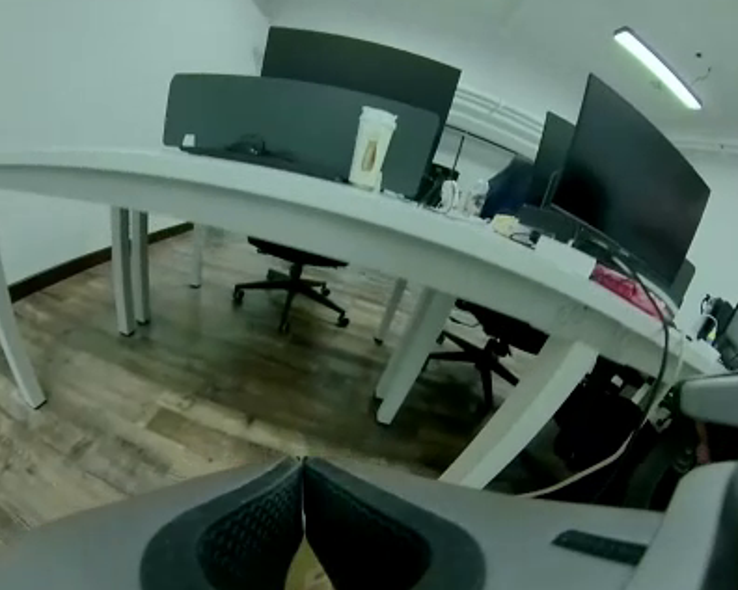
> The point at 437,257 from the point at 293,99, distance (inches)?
26.9 inches
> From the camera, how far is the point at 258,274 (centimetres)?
183.9 centimetres
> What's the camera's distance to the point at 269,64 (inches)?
29.0 inches
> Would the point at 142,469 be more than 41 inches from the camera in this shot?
No
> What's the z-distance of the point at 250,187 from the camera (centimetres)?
24.7 centimetres
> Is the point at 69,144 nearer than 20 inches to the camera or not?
No
